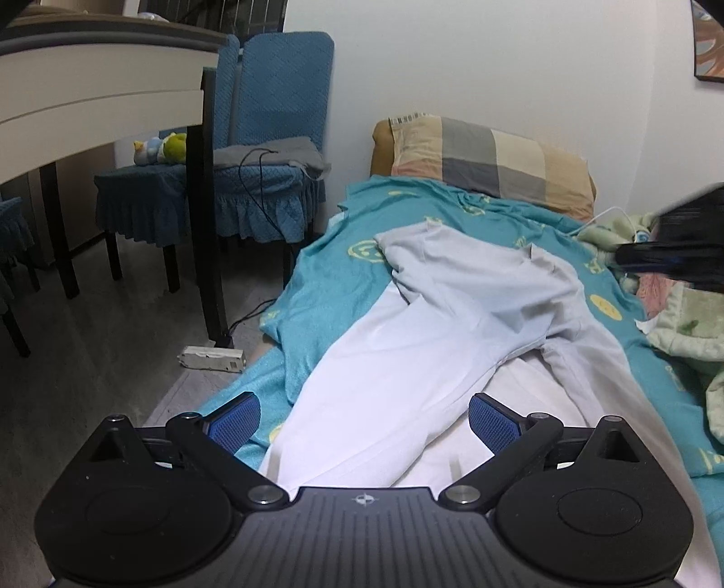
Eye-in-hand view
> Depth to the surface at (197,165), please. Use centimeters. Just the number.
60.2
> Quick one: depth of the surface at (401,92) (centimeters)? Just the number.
104.6
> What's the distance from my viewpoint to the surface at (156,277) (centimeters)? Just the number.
110.0
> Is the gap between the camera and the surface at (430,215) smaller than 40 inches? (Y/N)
Y.
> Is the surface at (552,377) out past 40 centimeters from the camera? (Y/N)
N.
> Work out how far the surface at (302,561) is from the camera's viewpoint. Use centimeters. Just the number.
4.2
